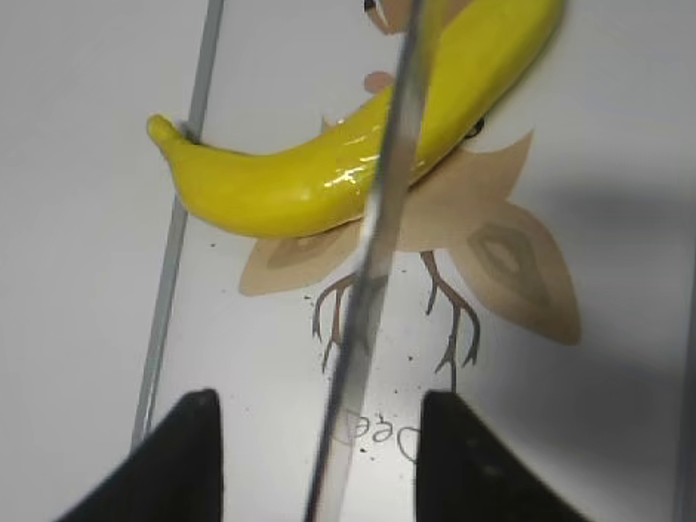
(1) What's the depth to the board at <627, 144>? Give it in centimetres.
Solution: Close to 28.1 centimetres.
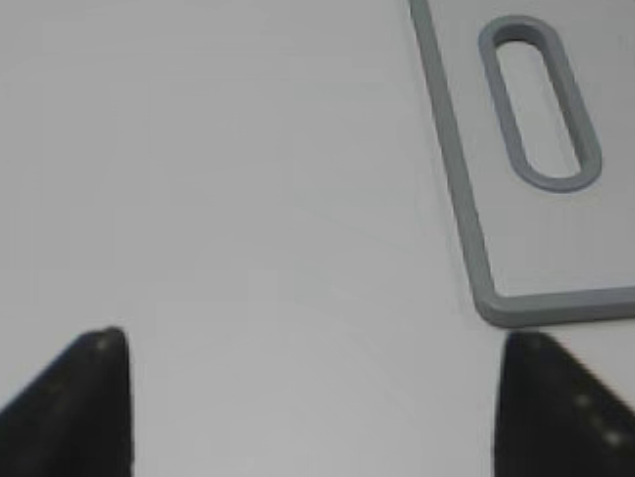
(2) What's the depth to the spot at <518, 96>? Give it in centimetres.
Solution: Close to 44.6 centimetres.
